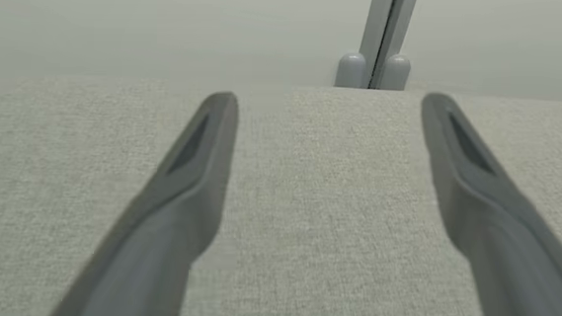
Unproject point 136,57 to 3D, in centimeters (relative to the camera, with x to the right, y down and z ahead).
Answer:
(-18.9, -13.4, 65.6)

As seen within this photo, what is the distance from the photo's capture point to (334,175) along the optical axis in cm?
30.5

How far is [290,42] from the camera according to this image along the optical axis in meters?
0.651

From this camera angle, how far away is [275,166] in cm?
30.7

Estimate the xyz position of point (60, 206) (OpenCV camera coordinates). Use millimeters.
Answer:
(-111, 23, 271)

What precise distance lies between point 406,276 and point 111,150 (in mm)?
185

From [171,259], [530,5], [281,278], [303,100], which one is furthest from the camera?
[530,5]

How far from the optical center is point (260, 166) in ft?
1.005

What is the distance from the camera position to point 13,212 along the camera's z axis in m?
0.266

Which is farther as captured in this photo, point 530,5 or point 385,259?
point 530,5

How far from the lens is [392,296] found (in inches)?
9.56

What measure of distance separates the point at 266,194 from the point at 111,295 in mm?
221

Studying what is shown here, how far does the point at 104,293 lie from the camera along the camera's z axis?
0.225 ft

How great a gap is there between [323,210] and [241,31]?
41.2 centimetres

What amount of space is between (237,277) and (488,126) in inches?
9.18

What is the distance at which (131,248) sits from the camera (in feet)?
0.243

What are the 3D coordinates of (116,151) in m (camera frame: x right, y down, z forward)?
(-0.097, -0.005, 0.307)

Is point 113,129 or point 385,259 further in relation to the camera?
point 113,129

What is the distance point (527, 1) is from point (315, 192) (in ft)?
1.719

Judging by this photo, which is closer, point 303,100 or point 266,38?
point 303,100

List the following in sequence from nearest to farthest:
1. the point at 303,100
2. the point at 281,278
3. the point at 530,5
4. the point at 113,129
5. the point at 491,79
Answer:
the point at 281,278 → the point at 113,129 → the point at 303,100 → the point at 530,5 → the point at 491,79

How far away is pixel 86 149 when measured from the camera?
0.307 m

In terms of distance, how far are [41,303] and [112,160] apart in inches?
3.66
